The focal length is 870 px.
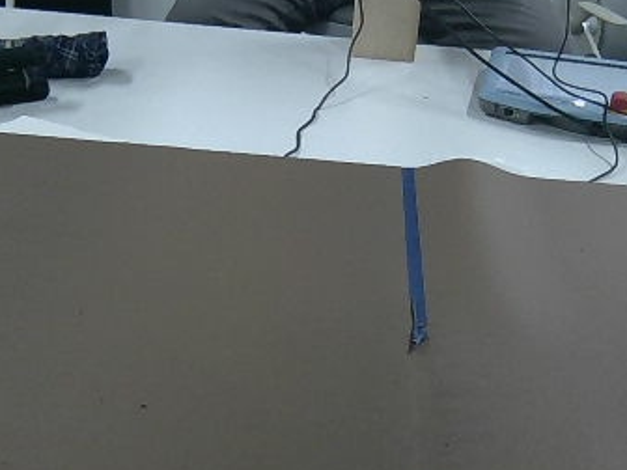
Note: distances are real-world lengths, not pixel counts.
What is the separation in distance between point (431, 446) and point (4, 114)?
0.77 meters

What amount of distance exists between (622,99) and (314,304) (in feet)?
2.21

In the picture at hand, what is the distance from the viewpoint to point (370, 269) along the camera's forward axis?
0.57 m

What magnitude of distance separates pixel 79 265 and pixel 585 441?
0.32 m

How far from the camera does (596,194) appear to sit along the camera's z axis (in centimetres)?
68.6

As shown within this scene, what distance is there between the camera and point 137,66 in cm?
120.0

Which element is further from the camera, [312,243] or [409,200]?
[409,200]

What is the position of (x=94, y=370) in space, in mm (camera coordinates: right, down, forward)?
(-117, 72, 463)

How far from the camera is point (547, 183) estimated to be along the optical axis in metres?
0.70

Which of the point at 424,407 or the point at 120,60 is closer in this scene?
the point at 424,407

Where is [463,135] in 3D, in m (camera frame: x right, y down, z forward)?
(0.183, -0.121, 1.059)

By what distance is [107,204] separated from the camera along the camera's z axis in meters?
0.63

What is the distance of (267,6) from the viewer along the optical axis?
57.17 inches

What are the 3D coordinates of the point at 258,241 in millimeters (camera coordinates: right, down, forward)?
(-37, 5, 592)

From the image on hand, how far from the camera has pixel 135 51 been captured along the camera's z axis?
1254mm

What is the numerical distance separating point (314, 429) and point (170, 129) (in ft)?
2.15

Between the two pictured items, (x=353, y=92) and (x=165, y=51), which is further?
(x=165, y=51)

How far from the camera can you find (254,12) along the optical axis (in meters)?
1.44

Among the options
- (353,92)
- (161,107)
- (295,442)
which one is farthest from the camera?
(353,92)

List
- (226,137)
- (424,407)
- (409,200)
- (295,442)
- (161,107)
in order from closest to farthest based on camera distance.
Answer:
(295,442) → (424,407) → (409,200) → (226,137) → (161,107)

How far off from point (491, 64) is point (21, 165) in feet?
2.28

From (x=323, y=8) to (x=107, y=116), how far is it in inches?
24.29

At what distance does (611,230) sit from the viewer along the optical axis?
63.7 centimetres
